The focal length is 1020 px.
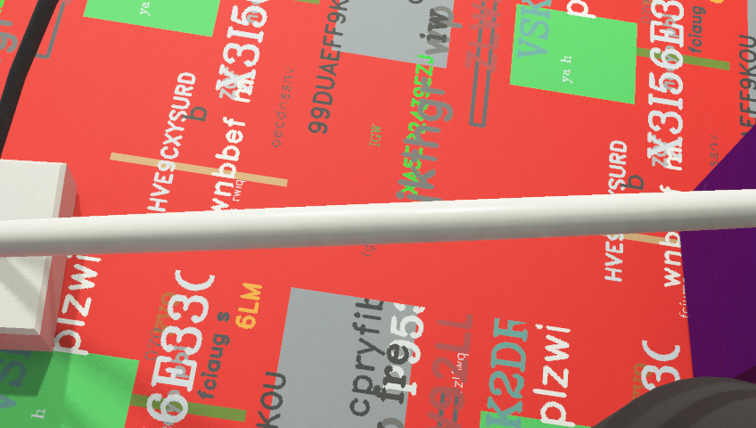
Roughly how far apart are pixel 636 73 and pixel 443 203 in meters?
0.324

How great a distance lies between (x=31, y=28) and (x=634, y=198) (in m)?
0.231

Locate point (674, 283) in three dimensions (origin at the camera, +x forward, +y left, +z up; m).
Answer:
(0.469, -0.136, -0.032)

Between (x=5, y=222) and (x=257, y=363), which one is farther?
(x=257, y=363)

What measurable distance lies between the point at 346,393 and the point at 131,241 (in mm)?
226

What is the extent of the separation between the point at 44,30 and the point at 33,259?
0.337 ft

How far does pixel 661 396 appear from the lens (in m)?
0.248

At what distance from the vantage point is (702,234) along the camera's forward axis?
0.449 m

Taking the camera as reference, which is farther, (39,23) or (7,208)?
(7,208)

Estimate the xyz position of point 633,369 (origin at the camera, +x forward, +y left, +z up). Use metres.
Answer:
(0.452, -0.113, -0.069)

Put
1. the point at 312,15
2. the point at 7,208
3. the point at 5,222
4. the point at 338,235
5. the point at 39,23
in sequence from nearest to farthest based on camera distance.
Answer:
1. the point at 338,235
2. the point at 5,222
3. the point at 39,23
4. the point at 7,208
5. the point at 312,15

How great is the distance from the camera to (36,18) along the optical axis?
35.4 centimetres

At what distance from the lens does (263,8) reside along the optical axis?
1.658ft

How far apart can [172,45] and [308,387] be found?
0.180 m

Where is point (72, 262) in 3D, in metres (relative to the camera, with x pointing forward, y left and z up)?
(0.447, 0.134, -0.021)

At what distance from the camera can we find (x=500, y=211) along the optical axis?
21.5 cm

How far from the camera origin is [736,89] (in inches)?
20.19

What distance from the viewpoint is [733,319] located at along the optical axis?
41.3cm

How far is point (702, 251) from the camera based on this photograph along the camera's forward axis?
449mm

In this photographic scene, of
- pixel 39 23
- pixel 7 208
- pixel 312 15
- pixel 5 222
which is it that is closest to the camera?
pixel 5 222

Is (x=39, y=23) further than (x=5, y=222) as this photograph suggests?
Yes

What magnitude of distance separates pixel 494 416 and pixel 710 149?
0.174 metres

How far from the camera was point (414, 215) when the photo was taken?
21.5 cm
